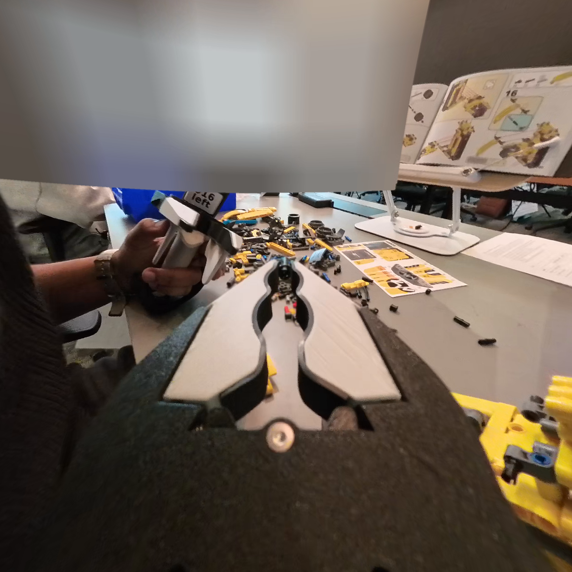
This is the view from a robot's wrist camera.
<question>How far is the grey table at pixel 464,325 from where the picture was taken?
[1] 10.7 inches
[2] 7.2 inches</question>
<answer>[1]</answer>
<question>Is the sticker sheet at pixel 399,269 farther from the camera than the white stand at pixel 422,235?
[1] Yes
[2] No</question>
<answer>[2]</answer>
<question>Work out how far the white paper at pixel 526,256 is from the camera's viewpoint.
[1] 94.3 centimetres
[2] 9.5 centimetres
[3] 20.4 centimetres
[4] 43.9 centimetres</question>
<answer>[4]</answer>
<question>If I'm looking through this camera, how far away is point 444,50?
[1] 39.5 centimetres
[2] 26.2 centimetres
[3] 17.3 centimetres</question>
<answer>[1]</answer>
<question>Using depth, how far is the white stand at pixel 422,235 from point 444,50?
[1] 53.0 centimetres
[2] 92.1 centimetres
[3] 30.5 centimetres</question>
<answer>[3]</answer>
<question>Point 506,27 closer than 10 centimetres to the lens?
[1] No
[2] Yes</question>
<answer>[1]</answer>
